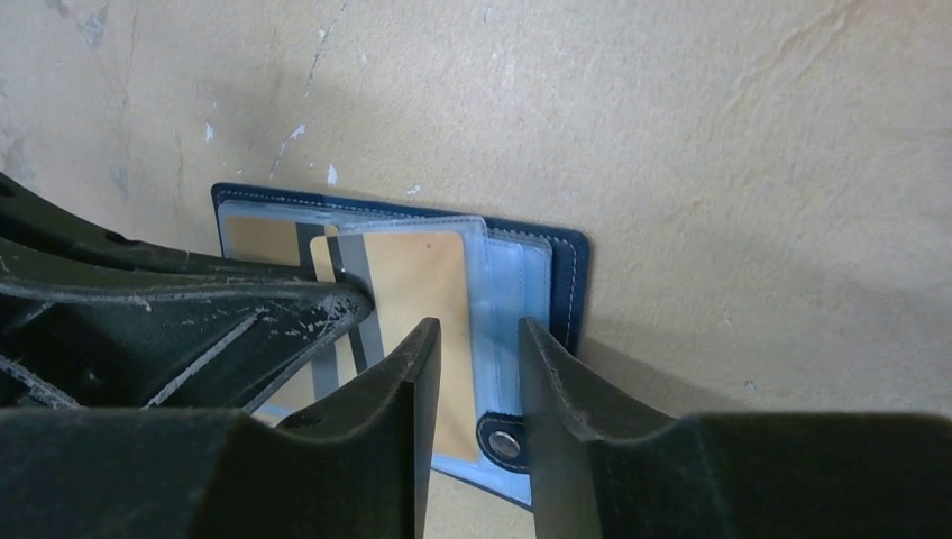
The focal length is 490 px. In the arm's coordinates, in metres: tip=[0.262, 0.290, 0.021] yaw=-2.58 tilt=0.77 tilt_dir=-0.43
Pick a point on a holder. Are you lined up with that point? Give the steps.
Holder: at (570, 281)
Spot straight below the gripper: (494, 317)
Offset right in the picture ≈ 0.025 m
Offset up in the picture ≈ 0.015 m
Picture right, in the arm's axes = (cos(yaw), sin(yaw)) = (cos(-2.58), sin(-2.58)) = (-0.846, -0.533)
Picture up, in the arm's axes = (-sin(yaw), cos(yaw)) = (0.533, -0.846)
Move = offset right · picture right + offset up · picture up = 0.025 · (-0.846, -0.533) + 0.015 · (0.533, -0.846) = (-0.013, -0.026) m
Target = tip + move = (0.262, 0.290) + (-0.013, -0.026) = (0.249, 0.264) m
Length of the move = √((-0.013)² + (-0.026)²) = 0.029 m
Lined up (within 0.02 m)? 0.029 ≥ 0.02, so no
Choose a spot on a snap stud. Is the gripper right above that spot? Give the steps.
Snap stud: at (503, 444)
Spot straight below the gripper: (494, 317)
Offset right in the picture ≈ 0.003 m
Offset up in the picture ≈ -0.047 m
Picture right, in the arm's axes = (cos(yaw), sin(yaw)) = (cos(-2.58), sin(-2.58)) = (-0.846, -0.533)
Picture up, in the arm's axes = (-sin(yaw), cos(yaw)) = (0.533, -0.846)
Move = offset right · picture right + offset up · picture up = 0.003 · (-0.846, -0.533) + (-0.047) · (0.533, -0.846) = (-0.028, 0.038) m
Target = tip + move = (0.262, 0.290) + (-0.028, 0.038) = (0.234, 0.328) m
Length of the move = √((-0.028)² + 0.038²) = 0.047 m
Lined up (within 0.02 m)? 0.047 ≥ 0.02, so no
